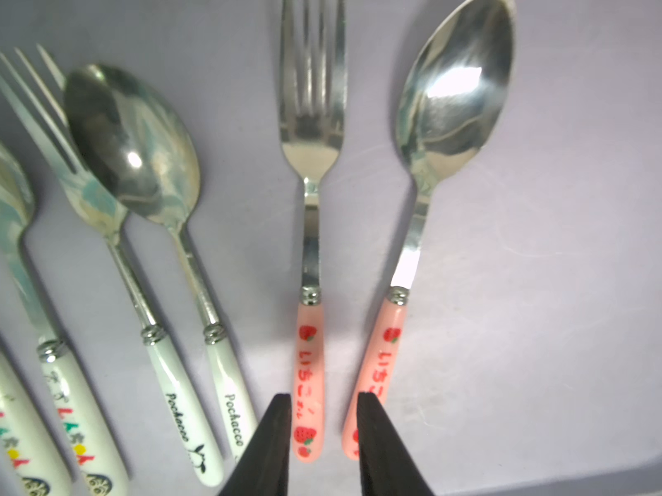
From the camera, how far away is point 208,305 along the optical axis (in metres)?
0.117

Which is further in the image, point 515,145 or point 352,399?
point 352,399

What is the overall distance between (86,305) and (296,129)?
110 millimetres

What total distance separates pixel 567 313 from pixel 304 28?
0.160 m

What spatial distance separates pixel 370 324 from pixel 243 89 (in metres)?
0.103

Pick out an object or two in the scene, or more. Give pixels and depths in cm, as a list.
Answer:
- pink fork (311, 215): 10.9 cm
- pink spoon (417, 232): 11.6 cm

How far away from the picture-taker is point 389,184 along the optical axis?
0.110 meters

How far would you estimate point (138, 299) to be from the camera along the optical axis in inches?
4.41

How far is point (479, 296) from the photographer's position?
128mm

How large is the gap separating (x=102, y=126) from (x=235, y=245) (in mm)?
54

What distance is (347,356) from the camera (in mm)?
132

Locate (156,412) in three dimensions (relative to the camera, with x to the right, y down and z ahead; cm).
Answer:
(-8.4, 7.5, 13.2)

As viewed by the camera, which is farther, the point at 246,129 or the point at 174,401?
the point at 174,401

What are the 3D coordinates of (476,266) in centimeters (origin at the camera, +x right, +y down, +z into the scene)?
(6.3, 0.8, 12.3)

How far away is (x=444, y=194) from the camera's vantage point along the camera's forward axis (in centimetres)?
11.2

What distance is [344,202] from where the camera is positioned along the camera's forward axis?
4.34 inches

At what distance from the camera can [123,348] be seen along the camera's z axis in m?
0.121
